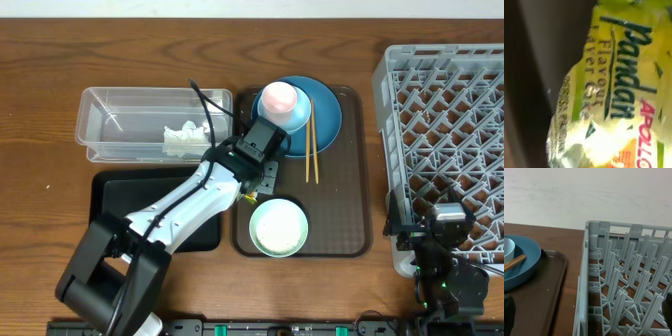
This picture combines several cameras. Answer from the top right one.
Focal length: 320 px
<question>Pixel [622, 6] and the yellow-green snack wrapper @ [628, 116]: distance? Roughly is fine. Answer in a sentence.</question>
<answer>That's roughly 5 cm.</answer>
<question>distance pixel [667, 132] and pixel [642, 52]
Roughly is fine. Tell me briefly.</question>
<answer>Around 3 cm.</answer>
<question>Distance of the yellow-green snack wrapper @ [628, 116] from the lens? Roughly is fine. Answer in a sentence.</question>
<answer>Its depth is about 14 cm.</answer>
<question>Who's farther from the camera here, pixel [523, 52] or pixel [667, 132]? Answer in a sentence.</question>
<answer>Pixel [523, 52] is further away.</answer>
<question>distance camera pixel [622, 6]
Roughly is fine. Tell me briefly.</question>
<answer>Somewhere near 13 cm.</answer>
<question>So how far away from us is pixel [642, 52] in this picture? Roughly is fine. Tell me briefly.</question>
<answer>About 13 cm from the camera.</answer>
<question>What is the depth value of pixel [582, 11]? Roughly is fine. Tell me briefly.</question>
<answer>14 cm from the camera.</answer>
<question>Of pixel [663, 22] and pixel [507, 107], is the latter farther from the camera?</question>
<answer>Yes</answer>
